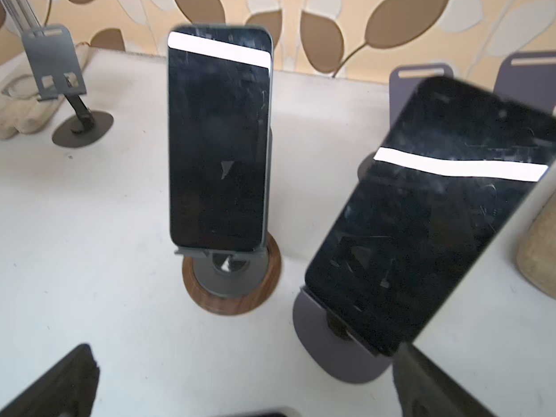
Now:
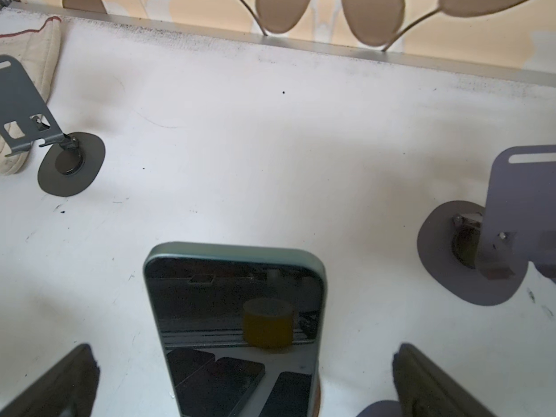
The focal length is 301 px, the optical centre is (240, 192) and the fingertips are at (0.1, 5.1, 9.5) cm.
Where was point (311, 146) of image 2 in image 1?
[280, 119]
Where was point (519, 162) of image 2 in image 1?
[405, 76]
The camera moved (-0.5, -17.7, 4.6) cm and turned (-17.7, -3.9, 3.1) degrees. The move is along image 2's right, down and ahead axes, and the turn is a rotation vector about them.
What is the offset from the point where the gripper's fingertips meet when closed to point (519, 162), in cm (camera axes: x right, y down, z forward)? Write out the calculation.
In image 1: (405, 76)
Lens distortion: small
With the camera's turn undone = (405, 76) rotated by (17.7, 3.9, -3.1) degrees = (460, -72)
Disparity in y = -72 − 162 = -234 px
Pixels from centre = -72 − 192 = -264 px
Depth = (focal length × move down − pixels from centre × move ahead) / disparity = (301 × (-17.7) − (-264) × 4.6) / (-234) = (-5327.7 − (-1214.4)) / (-234) = -4113.3 / (-234) = 17.6 cm
Right of the camera = (x − centre x) × depth / focal length = (519 − 240) × 17.6 / 301 = 16.3 cm
Down from the camera = (y − centre y) × depth / focal length = (162 − 192) × 17.6 / 301 = -1.8 cm
From the fingertips = (right, down, depth) − fingertips = (16.3, -1.8, 17.6) − (0.1, 5.1, 9.5) = (16.2, -6.9, 8.1) cm
Is that point where the fingertips would close? no
